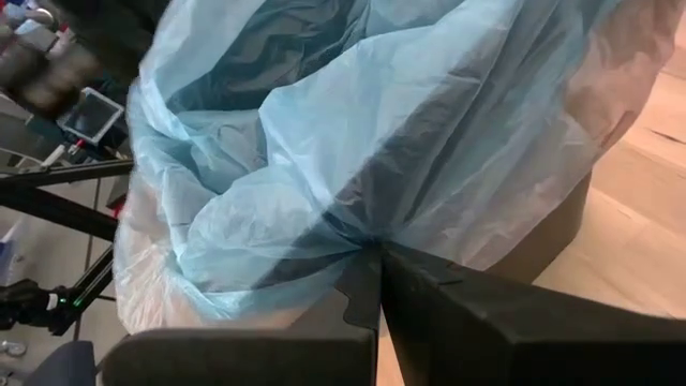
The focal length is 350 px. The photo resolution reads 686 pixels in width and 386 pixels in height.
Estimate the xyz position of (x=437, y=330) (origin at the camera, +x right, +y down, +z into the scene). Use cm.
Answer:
(1.7, 2.4, 6.1)

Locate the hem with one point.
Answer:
[359, 238]

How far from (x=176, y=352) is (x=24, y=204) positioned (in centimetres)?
70.3

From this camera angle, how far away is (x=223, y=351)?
0.035 m

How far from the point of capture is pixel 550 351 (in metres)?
0.038

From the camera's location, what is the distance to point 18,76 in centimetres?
20.4

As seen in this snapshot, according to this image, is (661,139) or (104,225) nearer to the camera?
(661,139)

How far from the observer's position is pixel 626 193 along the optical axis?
0.833ft

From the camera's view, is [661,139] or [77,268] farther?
[77,268]

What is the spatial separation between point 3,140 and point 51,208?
2.454 m

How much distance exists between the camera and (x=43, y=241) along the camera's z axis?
11.879ft

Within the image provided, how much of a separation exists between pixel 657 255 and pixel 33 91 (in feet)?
1.356

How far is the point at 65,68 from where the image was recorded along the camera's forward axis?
220 millimetres

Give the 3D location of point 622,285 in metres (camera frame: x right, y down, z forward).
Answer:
(0.187, 0.060, 0.231)

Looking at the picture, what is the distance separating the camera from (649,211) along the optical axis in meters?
0.242

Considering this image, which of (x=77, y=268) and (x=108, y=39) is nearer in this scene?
(x=108, y=39)

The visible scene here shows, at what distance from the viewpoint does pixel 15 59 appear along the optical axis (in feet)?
0.668
